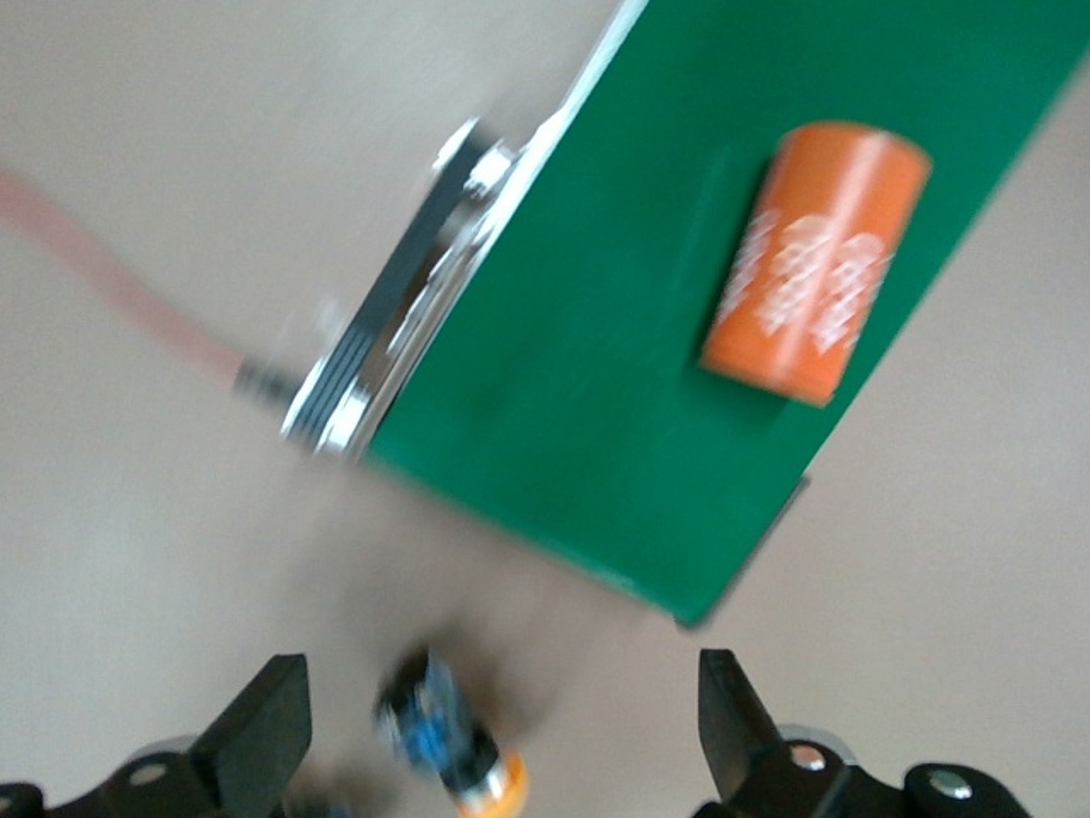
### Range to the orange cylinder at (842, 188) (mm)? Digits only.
210

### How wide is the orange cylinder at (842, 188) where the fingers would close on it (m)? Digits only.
0.050

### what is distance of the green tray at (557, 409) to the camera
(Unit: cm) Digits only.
23.5

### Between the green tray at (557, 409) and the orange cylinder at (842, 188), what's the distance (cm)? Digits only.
11.8

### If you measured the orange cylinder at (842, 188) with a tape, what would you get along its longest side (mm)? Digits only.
88

